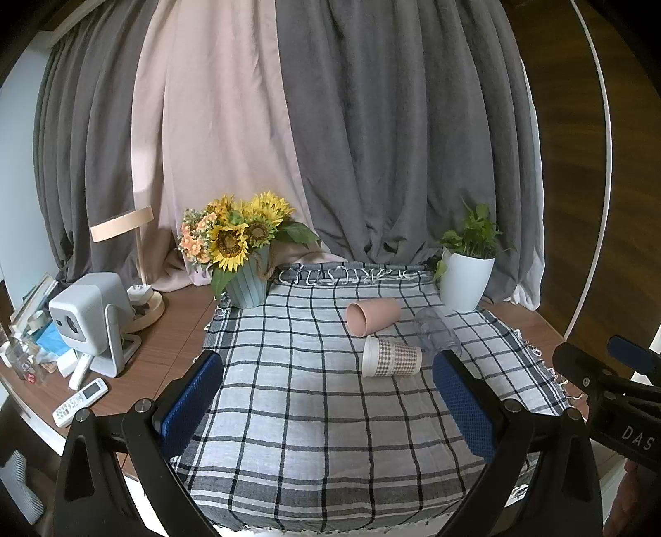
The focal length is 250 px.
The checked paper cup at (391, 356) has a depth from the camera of 15.2 inches.
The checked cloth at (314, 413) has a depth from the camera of 13.7 inches.
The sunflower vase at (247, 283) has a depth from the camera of 22.8 inches.
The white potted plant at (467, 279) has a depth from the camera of 21.3 inches.
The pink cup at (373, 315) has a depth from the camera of 19.4 inches.
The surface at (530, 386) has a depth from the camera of 13.3 inches.
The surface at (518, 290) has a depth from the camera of 23.8 inches.
